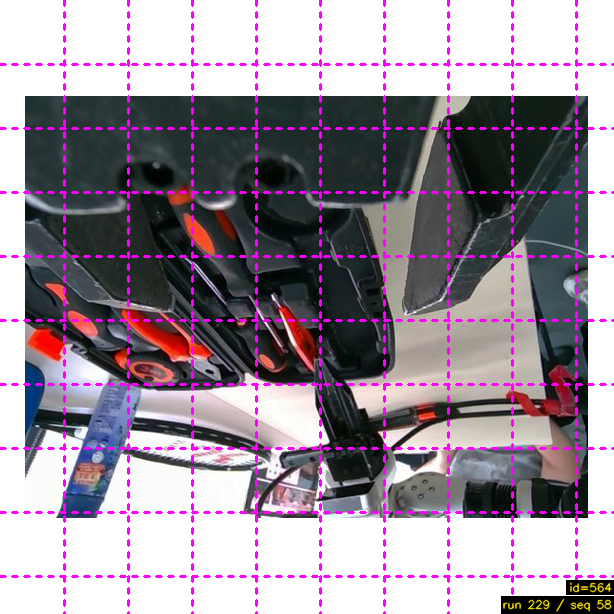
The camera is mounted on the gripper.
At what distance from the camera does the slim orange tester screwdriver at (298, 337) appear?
311 millimeters.
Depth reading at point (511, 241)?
63 millimeters.
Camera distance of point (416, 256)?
92 millimeters.
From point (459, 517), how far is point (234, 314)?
257 millimeters.
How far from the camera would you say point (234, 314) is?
294 millimeters.
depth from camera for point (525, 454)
1060 millimeters.
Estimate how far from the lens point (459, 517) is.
314 millimeters.
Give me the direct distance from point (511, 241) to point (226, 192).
48 millimeters.
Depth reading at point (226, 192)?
53 millimeters.
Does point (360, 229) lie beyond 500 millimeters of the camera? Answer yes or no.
No.
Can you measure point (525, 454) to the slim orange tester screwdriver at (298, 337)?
1066 millimeters.
